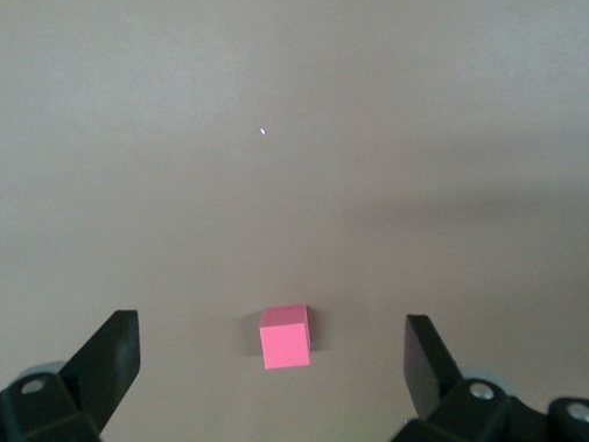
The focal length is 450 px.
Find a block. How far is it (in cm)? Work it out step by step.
Location: (286, 334)
Opposite edges: (282, 306), (288, 367)
Size in pixels = sqrt((288 - 282)**2 + (367 - 306)**2) = 61 px
Actual size ~ 8.0 cm
Depth = focal length * actual size / size in pixels = 450 * 8.0 / 61 = 59.0 cm
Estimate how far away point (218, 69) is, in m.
0.609
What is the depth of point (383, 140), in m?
0.618
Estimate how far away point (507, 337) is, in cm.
65.1
